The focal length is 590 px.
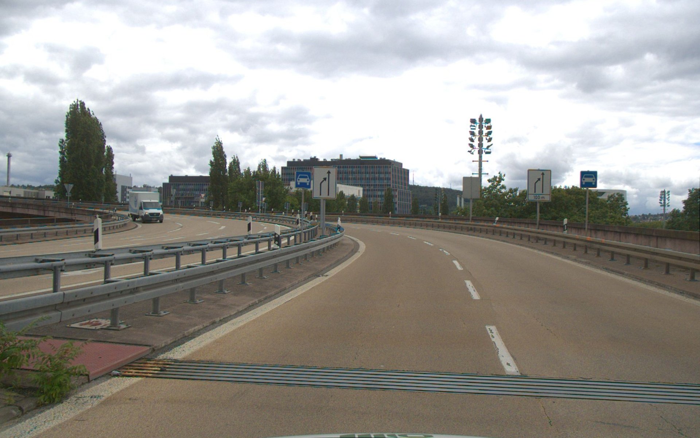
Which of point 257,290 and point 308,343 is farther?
point 257,290

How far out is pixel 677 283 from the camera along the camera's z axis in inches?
537

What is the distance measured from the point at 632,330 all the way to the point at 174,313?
687 centimetres

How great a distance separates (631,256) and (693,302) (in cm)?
691

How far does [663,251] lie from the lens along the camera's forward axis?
14988 millimetres

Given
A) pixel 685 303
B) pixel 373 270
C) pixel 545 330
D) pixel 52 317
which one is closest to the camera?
pixel 52 317

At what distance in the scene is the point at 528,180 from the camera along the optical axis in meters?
30.7

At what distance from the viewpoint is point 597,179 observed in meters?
22.0

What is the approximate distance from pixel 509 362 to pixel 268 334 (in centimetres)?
324

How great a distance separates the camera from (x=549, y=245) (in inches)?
1077

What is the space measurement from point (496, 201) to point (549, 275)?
48276 millimetres

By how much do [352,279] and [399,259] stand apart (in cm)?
681

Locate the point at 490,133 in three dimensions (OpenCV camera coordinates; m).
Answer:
(17.34, -10.05, 75.83)

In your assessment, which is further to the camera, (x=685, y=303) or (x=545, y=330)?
(x=685, y=303)

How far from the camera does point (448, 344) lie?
7.63 metres

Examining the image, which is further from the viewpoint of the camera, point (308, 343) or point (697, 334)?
point (697, 334)

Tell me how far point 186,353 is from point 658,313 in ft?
26.0

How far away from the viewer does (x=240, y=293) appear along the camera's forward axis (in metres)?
11.7

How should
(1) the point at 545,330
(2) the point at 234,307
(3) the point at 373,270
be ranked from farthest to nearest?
(3) the point at 373,270
(2) the point at 234,307
(1) the point at 545,330

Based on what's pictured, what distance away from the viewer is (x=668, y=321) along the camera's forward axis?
9487mm

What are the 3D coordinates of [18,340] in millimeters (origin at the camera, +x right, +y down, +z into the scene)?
(-2917, 1026, 5083)

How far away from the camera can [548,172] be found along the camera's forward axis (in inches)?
1218

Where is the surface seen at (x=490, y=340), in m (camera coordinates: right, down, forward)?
(1.79, 1.58, 7.84)
